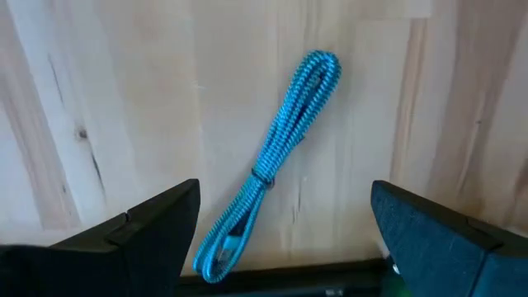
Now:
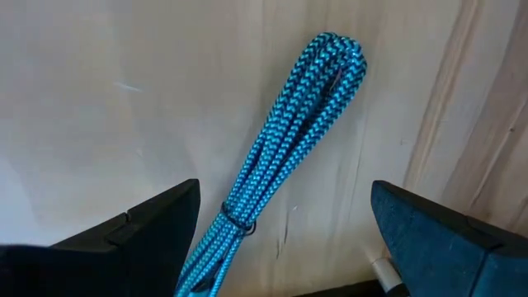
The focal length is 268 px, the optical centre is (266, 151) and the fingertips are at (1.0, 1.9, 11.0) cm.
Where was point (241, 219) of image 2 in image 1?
[263, 175]
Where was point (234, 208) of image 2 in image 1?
[259, 166]
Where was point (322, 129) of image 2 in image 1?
[312, 113]
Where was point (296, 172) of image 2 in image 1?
[303, 150]
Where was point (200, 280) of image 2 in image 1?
[235, 225]
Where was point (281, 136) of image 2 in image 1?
[287, 119]
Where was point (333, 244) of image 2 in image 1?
[339, 218]
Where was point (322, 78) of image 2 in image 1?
[310, 81]
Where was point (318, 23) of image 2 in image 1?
[311, 42]
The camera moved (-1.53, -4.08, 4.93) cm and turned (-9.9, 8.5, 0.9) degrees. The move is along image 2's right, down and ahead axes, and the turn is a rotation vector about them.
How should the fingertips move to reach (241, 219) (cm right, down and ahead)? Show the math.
Match in image 1: (263, 175)
Lens distortion: small
With the camera's turn undone = (263, 175) rotated by (9.9, -8.5, -0.9) degrees = (223, 129)
Parallax in y = 129 - 219 = -90 px
Pixels from centre = 129 - 151 = -22 px
Depth = (focal length * move down - pixels from centre * move ahead) / parallax = (268 * (-4.08) - (-22) * 4.93) / (-90) = (-1093.44 - (-108.46)) / (-90) = -984.98 / (-90) = 10.9 cm
Right of the camera = (x - centre x) * depth / focal length = (241 - 266) * 10.9 / 268 = -1.0 cm
Down from the camera = (y - centre y) * depth / focal length = (219 - 151) * 10.9 / 268 = 2.8 cm
Offset = (right, down, depth) - fingertips = (-1.0, 2.8, 10.9) - (1.0, 1.9, 11.0) = (-2.0, 0.9, -0.1) cm
Is that point where the fingertips would close? maybe
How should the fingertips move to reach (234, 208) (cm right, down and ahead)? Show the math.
Match in image 1: (259, 166)
Lens distortion: small
With the camera's turn undone = (259, 166) rotated by (9.9, -8.5, -0.9) degrees = (218, 120)
Parallax in y = 120 - 208 = -88 px
Pixels from centre = 120 - 151 = -31 px
Depth = (focal length * move down - pixels from centre * move ahead) / parallax = (268 * (-4.08) - (-31) * 4.93) / (-88) = (-1093.44 - (-152.83)) / (-88) = -940.61 / (-88) = 10.7 cm
Right of the camera = (x - centre x) * depth / focal length = (234 - 266) * 10.7 / 268 = -1.3 cm
Down from the camera = (y - centre y) * depth / focal length = (208 - 151) * 10.7 / 268 = 2.3 cm
Offset = (right, down, depth) - fingertips = (-1.3, 2.3, 10.7) - (1.0, 1.9, 11.0) = (-2.3, 0.4, -0.3) cm
Is that point where the fingertips would close? maybe
